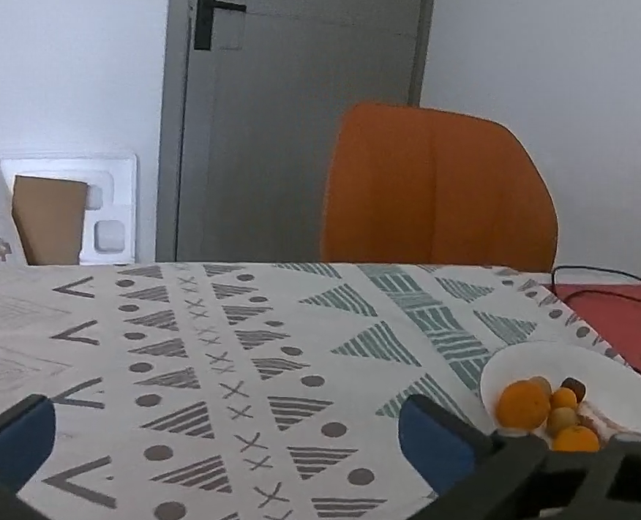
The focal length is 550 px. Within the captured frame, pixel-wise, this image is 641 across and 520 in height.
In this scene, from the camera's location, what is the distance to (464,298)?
0.603 m

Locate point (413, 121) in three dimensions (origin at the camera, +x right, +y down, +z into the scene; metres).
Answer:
(0.167, -0.240, 0.927)

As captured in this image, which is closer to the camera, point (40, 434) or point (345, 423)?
point (40, 434)

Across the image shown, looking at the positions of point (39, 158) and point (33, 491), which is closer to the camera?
point (33, 491)

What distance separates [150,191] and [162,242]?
0.185 m

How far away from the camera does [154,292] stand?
1.686 ft

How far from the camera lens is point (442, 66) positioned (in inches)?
68.19

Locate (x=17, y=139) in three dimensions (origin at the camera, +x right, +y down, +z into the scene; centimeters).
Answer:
(-94.5, -39.3, 150.2)

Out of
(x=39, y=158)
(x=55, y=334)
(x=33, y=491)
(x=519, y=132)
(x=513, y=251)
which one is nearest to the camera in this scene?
(x=33, y=491)

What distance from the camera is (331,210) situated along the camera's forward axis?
805 millimetres

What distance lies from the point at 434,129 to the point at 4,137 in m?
1.316

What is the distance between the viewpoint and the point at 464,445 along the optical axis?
4.21 inches

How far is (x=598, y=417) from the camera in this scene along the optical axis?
15.79 inches

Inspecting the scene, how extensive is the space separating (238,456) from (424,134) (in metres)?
0.732

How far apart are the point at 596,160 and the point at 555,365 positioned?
2.871ft

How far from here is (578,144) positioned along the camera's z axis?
1195 mm

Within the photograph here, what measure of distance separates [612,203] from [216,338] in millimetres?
1011

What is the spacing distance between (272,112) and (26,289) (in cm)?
137.1

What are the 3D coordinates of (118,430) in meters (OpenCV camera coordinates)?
(-0.132, 0.114, 0.332)

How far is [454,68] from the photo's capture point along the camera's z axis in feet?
5.488

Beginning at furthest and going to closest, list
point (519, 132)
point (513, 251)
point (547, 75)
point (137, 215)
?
point (137, 215) → point (519, 132) → point (547, 75) → point (513, 251)

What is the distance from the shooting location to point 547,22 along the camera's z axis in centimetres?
124.2

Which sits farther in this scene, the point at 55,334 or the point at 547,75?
the point at 547,75
